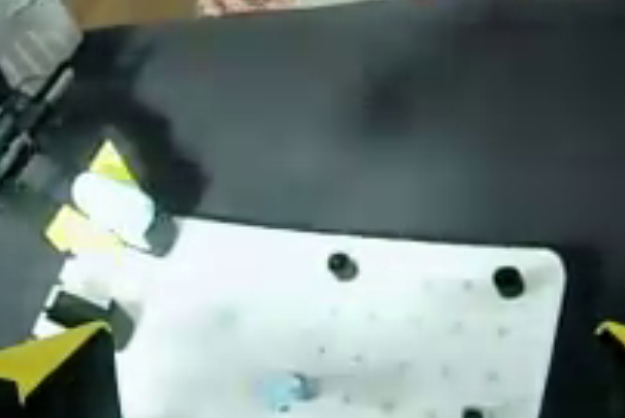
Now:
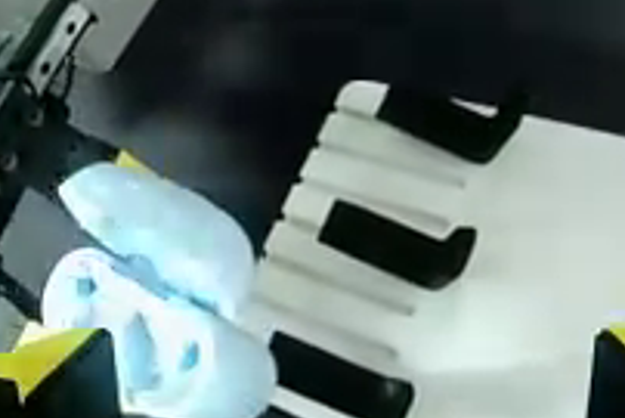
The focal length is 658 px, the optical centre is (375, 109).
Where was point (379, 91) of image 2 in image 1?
hidden
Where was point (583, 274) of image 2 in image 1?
[217, 338]
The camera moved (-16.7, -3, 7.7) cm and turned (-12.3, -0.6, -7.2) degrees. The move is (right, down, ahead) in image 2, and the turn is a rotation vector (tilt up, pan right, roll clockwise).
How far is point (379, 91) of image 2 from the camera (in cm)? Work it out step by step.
Same point in image 1: hidden, so can't triangulate
Estimated depth: about 32.3 cm
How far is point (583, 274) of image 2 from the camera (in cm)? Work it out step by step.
Same point in image 1: (217, 338)
Lens distortion: too large to triangulate
Estimated depth: about 24.7 cm
